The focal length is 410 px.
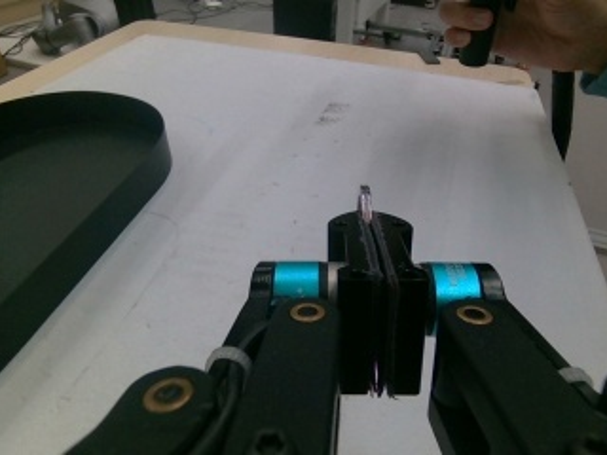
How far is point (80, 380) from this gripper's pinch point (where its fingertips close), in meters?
0.159

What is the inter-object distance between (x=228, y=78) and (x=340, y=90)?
0.122 m

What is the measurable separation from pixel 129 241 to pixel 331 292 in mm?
213

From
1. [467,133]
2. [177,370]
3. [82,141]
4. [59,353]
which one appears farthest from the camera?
[467,133]

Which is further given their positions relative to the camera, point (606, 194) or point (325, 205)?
point (606, 194)

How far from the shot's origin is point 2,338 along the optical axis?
19.5cm

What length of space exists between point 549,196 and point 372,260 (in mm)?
283

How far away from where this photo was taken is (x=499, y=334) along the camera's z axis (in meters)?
0.064

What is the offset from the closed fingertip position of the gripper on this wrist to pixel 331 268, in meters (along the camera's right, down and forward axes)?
(-0.010, 0.001, -0.025)

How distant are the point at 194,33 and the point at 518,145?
485 mm

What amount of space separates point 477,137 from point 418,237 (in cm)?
16.0

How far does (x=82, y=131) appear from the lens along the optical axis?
0.359 metres

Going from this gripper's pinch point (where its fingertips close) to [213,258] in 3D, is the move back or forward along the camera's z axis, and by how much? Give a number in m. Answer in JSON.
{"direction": "forward", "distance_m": 0.141}

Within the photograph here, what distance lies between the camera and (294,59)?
495 millimetres

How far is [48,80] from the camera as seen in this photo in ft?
1.575

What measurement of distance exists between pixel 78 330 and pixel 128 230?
76 millimetres

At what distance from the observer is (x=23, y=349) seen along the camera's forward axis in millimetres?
207

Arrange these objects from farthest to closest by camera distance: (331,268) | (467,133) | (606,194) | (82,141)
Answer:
(606,194) > (467,133) > (82,141) > (331,268)

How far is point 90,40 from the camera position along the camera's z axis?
6.573 feet

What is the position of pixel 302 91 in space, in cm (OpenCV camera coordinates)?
(0.0, -14.2, 43.1)

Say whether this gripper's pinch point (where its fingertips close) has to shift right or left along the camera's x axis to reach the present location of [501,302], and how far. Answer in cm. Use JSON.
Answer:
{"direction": "right", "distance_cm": 2.2}

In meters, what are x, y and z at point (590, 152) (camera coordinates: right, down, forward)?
(1.260, -0.329, 1.723)

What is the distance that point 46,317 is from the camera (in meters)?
0.219

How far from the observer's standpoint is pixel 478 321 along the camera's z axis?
6.8cm

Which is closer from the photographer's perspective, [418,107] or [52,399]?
[52,399]

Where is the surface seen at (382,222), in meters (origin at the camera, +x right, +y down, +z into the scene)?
(0.021, -0.001, 0.107)

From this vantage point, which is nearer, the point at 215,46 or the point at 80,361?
the point at 80,361
